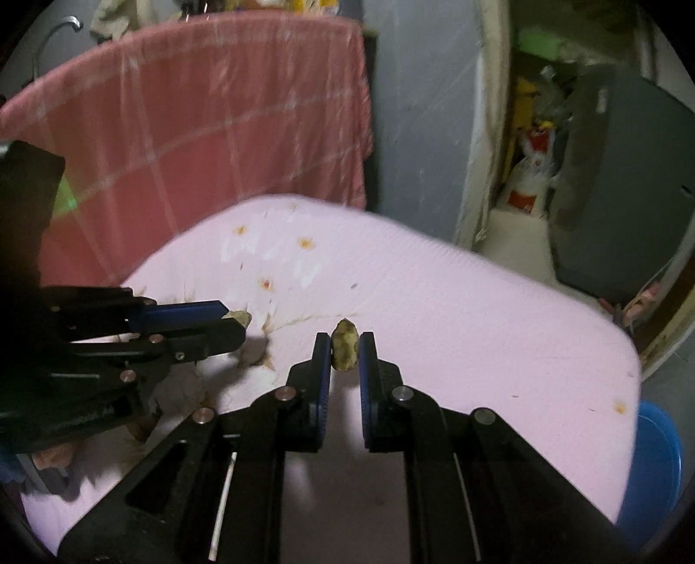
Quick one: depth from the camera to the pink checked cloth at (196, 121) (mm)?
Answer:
226 mm.
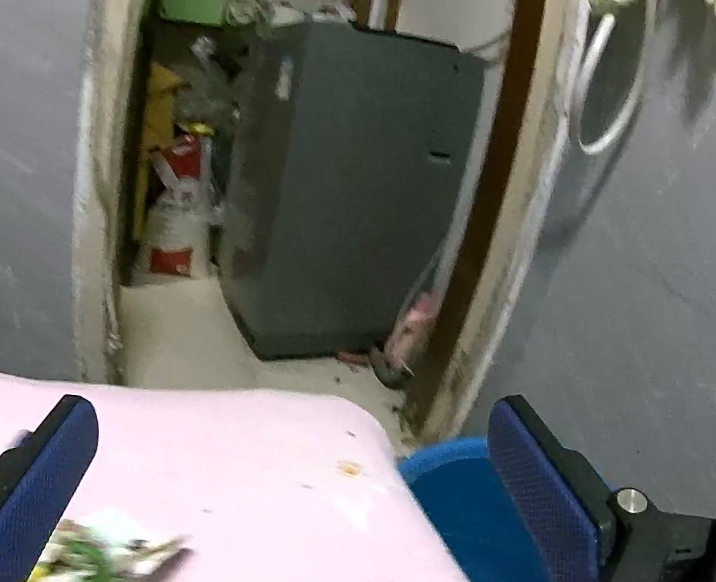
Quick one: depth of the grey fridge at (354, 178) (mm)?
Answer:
1053 mm.
